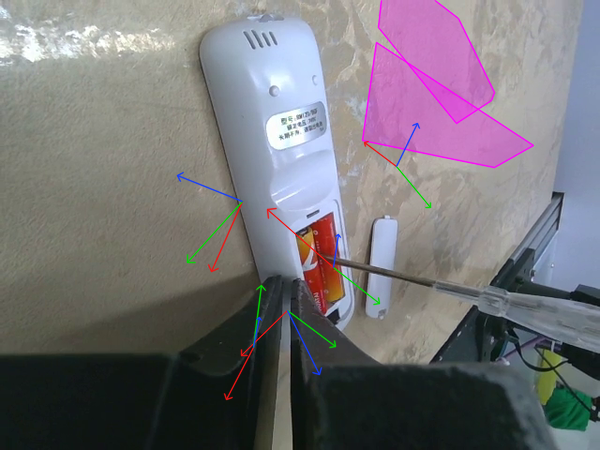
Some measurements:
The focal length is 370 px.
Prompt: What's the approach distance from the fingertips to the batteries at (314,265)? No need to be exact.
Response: 0.01 m

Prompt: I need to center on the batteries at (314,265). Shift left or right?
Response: right

